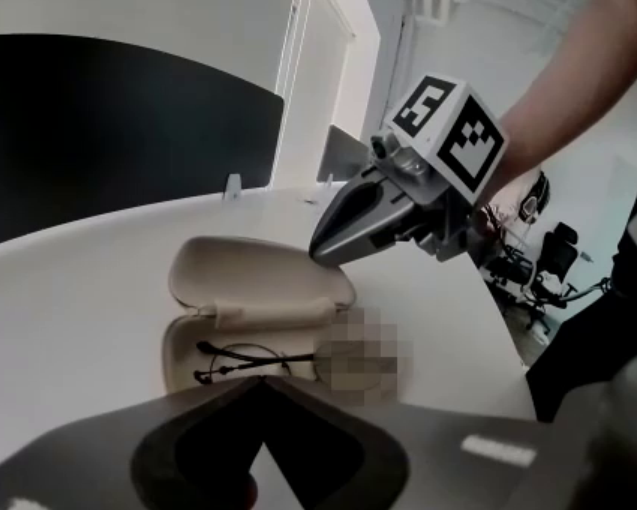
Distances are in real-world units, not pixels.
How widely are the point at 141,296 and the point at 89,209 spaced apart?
0.187 m

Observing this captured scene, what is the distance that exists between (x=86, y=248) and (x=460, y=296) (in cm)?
54.0

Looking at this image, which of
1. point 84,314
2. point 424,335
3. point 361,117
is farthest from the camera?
point 361,117

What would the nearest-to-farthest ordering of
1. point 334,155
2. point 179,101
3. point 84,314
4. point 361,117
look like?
1. point 84,314
2. point 179,101
3. point 334,155
4. point 361,117

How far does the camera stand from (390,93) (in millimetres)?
2205

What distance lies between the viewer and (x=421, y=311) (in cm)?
27.9

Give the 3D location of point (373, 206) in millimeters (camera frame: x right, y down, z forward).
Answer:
(49, -43, 203)

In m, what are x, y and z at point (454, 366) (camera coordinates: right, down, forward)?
(0.139, 0.106, 0.204)

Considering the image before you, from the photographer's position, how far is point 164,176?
0.304 meters

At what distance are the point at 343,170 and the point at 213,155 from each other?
835 mm

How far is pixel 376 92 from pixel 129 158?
1.866 meters

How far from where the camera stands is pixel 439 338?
0.239m

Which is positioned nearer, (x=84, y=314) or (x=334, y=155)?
(x=84, y=314)

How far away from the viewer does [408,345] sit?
0.701ft

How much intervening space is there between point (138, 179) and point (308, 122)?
108.2cm

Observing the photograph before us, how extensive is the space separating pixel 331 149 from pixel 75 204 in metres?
0.872

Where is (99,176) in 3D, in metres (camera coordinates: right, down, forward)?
(-0.279, -0.113, 0.205)

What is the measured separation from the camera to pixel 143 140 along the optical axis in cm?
24.6

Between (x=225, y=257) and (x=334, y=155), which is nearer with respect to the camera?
(x=225, y=257)

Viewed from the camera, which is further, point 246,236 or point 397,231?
point 246,236

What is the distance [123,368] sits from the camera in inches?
3.89

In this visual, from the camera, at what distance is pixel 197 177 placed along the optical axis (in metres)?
0.371

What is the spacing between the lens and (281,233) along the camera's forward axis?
0.371 metres
